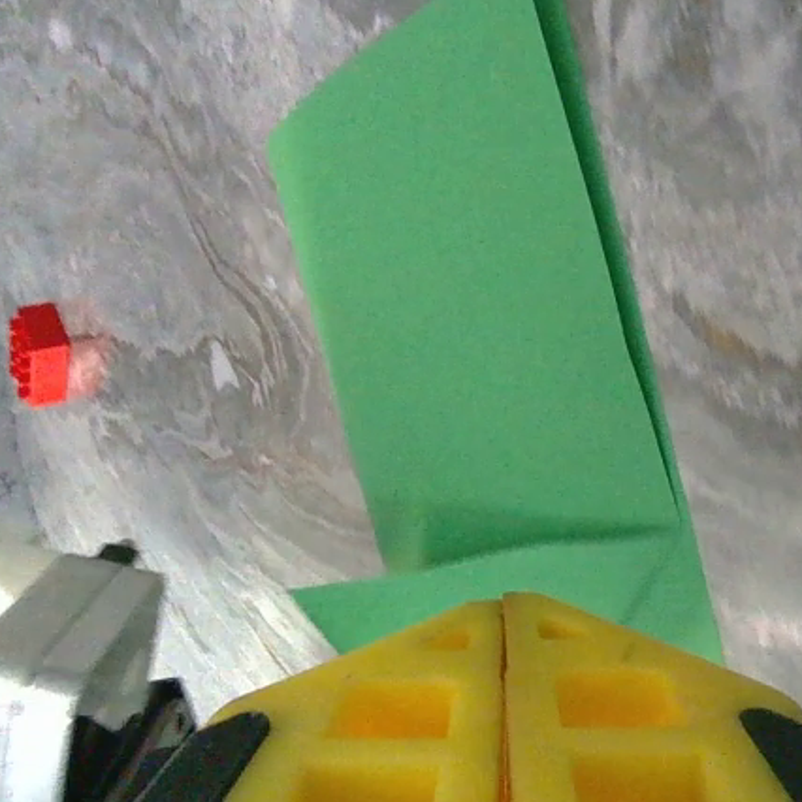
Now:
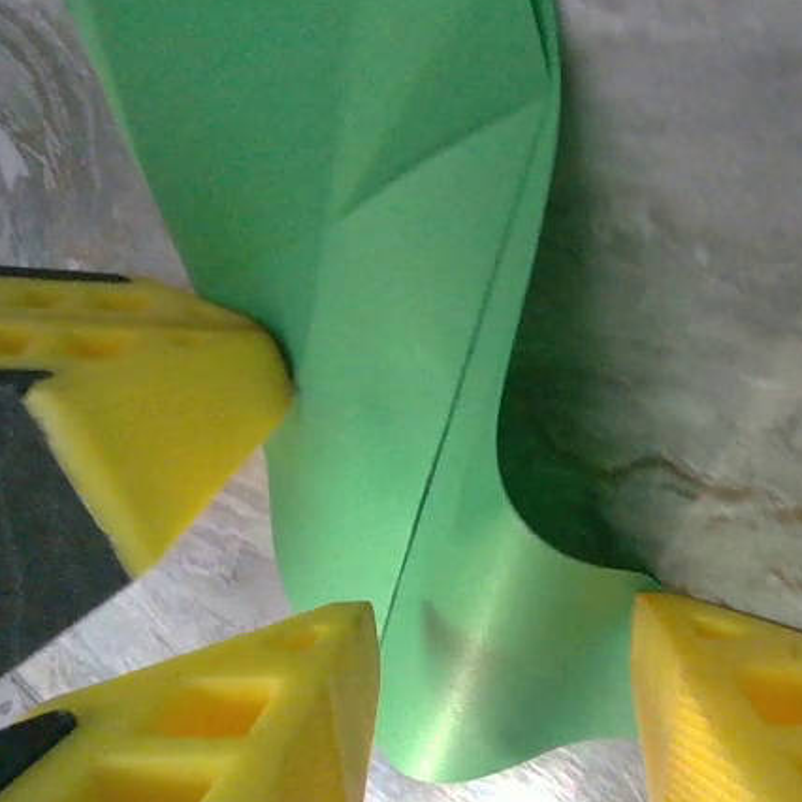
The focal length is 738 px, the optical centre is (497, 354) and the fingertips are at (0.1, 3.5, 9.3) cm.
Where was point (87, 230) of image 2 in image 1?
[283, 444]
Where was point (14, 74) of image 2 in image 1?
[244, 321]
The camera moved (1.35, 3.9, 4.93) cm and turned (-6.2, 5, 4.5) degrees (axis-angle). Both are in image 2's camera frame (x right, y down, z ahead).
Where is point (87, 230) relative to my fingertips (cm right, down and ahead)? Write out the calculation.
Match in image 1: (283, 444)
Lens distortion: small
Corrected for the turn = (283, 444) rotated by (6.2, -5, -4.5) degrees = (218, 385)
Shift in y = 385 - 230 = 155 px
Pixels from centre = 385 - 354 = 31 px
Depth = (focal length * move down - pixels from centre * move ahead) / shift = (738 * 3.9 - 31 * 4.93) / 155 = (2878.2 - 152.83) / 155 = 2725.37 / 155 = 17.6 cm
Right of the camera = (x - centre x) * depth / focal length = (87 - 497) * 17.6 / 738 = -9.8 cm
Down from the camera = (y - centre y) * depth / focal length = (230 - 354) * 17.6 / 738 = -3.0 cm
From the fingertips = (right, down, depth) - fingertips = (-9.8, -3.0, 17.6) - (0.1, 3.5, 9.3) = (-9.9, -6.5, 8.3) cm
If I closed now, would that point be between the fingertips? no
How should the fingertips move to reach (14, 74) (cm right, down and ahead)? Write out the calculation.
Match in image 1: (244, 321)
Lens distortion: small
Corrected for the turn = (244, 321) rotated by (6.2, -5, -4.5) degrees = (162, 261)
Shift in y = 261 - 74 = 187 px
Pixels from centre = 261 - 354 = -93 px
Depth = (focal length * move down - pixels from centre * move ahead) / shift = (738 * 3.9 - (-93) * 4.93) / 187 = (2878.2 - (-458.49)) / 187 = 3336.69 / 187 = 17.8 cm
Right of the camera: about -11.8 cm
Down from the camera: about -6.9 cm
From the fingertips = (right, down, depth) - fingertips = (-11.8, -6.9, 17.8) - (0.1, 3.5, 9.3) = (-11.9, -10.4, 8.5) cm
If I closed now, would that point be between the fingertips? no
